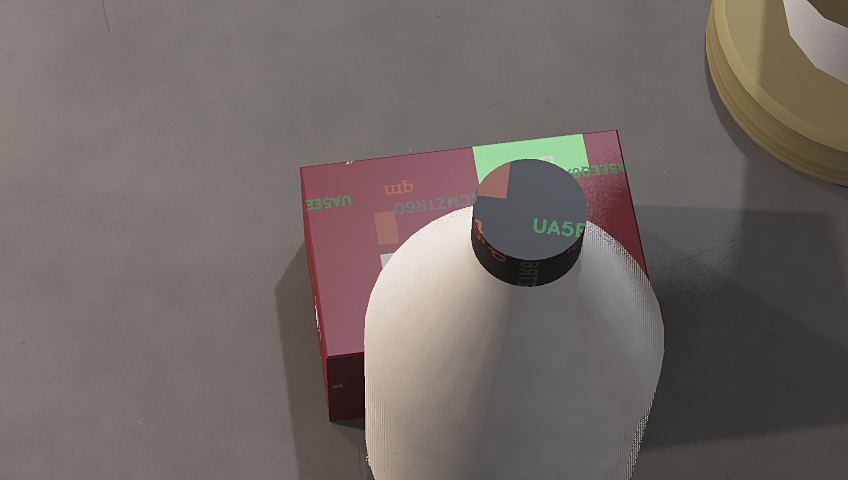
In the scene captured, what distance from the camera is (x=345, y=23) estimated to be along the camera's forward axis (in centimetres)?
97.8

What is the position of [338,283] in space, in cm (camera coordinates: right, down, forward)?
(-3.2, 1.7, 85.1)

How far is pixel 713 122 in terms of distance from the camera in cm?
95.9

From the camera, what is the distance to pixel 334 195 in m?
0.868

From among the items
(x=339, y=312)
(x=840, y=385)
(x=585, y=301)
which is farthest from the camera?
(x=840, y=385)

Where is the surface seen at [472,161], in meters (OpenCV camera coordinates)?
(0.019, -0.031, 0.876)

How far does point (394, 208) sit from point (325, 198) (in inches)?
1.06

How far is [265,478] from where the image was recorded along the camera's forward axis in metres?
0.882

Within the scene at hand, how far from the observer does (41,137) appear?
950 mm

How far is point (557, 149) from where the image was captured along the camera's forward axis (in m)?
0.879

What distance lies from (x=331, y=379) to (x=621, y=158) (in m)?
0.143

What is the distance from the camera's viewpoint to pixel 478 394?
62.2cm

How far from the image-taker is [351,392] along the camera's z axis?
86.9 cm

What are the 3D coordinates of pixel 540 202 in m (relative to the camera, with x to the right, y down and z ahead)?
(0.031, -0.010, 0.587)

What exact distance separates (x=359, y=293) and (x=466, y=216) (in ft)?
0.721

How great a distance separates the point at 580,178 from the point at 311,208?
4.15 inches

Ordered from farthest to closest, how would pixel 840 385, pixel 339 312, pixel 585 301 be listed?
pixel 840 385
pixel 339 312
pixel 585 301

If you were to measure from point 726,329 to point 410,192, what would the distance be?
0.147m

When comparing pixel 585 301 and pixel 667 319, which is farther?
pixel 667 319

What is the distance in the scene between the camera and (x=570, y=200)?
1.928 feet

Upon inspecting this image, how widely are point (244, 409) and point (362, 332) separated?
79 millimetres

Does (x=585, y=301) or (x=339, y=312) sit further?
(x=339, y=312)

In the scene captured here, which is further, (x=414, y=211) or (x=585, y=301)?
(x=414, y=211)
